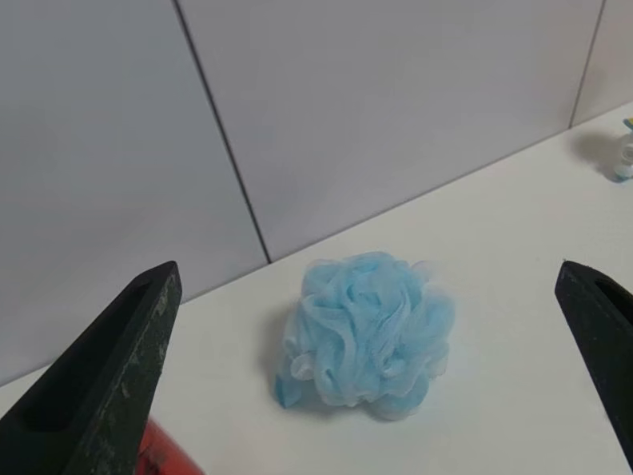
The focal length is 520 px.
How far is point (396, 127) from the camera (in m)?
0.52
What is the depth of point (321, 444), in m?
0.44
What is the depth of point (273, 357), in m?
0.50
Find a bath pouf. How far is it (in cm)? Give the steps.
Position in the image: (367, 333)
Endpoints: (286, 322), (449, 349)
Apparent span = sqrt((449 - 286)^2 + (349 - 322)^2) = 165 px
Real span: about 13.3 cm
Depth = focal length * real span / apparent span = 520 * 13.3 / 165 = 41.9 cm
